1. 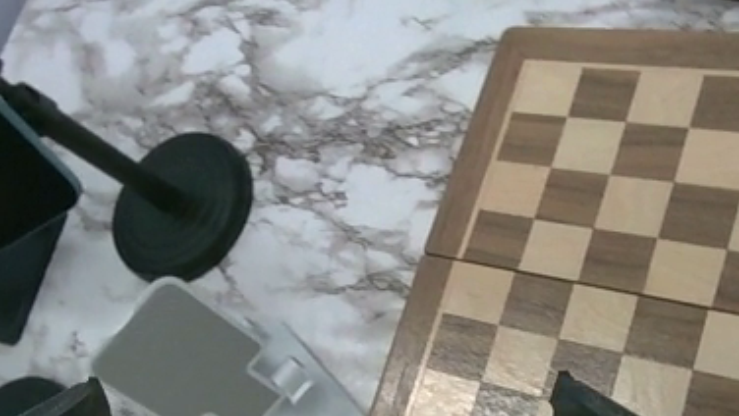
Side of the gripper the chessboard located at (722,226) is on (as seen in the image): right
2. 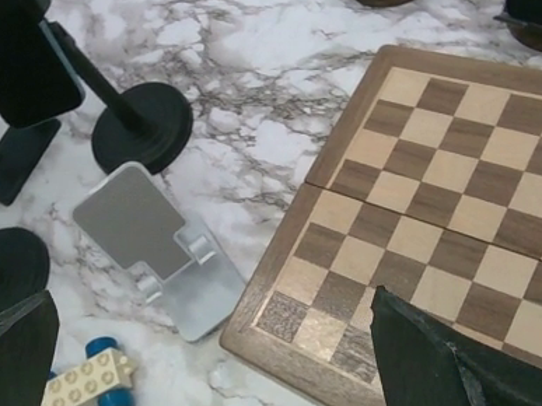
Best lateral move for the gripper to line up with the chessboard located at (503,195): right.
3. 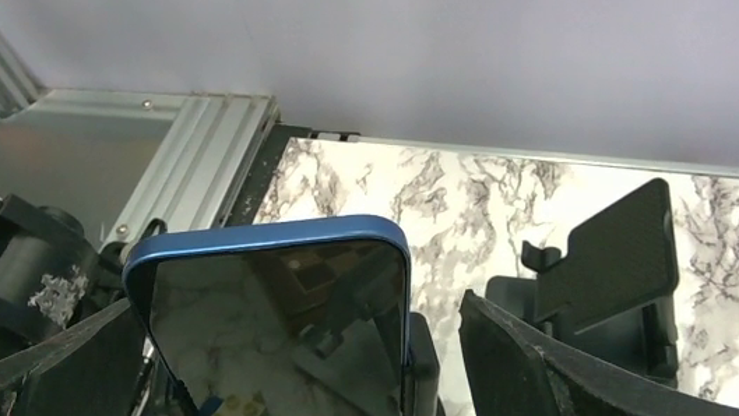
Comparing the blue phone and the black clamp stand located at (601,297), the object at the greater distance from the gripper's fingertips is the black clamp stand.
